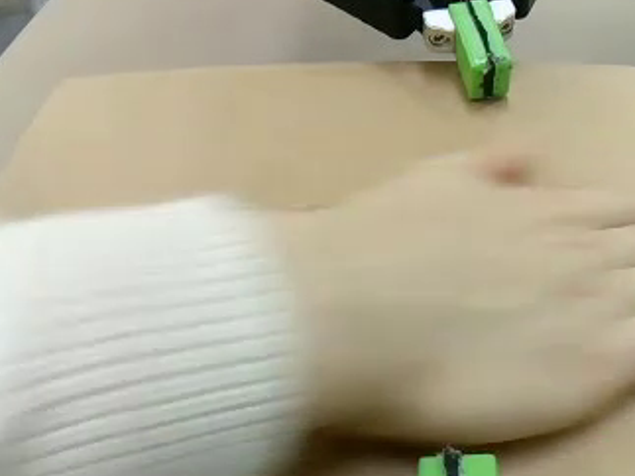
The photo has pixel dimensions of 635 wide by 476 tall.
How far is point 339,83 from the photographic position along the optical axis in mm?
297

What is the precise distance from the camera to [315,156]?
0.258m

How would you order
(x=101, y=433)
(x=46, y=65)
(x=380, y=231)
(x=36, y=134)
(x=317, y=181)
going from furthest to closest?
(x=46, y=65), (x=36, y=134), (x=317, y=181), (x=380, y=231), (x=101, y=433)

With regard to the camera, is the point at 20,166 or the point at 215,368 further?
the point at 20,166

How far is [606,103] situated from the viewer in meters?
0.277

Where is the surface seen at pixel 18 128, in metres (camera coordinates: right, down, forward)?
(-0.221, -0.083, 0.494)

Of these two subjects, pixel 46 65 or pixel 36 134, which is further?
pixel 46 65

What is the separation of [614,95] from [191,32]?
0.399 metres

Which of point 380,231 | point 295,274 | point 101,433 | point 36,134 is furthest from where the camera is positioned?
point 36,134

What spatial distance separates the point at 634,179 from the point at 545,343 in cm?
10.5

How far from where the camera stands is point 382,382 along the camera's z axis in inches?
5.95

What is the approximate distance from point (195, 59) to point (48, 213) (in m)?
0.327

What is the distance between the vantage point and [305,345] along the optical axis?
0.463 feet

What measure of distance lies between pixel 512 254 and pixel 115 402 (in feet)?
0.340

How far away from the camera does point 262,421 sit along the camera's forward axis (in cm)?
13.4

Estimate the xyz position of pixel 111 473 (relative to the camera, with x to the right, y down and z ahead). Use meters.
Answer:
(-0.038, 0.041, 0.120)

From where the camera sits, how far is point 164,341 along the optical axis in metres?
0.127

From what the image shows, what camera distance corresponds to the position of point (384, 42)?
0.548 m

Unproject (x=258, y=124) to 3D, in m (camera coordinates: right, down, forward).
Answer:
(-0.023, -0.044, 0.277)

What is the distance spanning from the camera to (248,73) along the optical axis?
0.308 m

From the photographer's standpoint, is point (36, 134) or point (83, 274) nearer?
point (83, 274)

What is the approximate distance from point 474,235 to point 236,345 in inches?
2.89

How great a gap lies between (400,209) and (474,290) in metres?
0.028
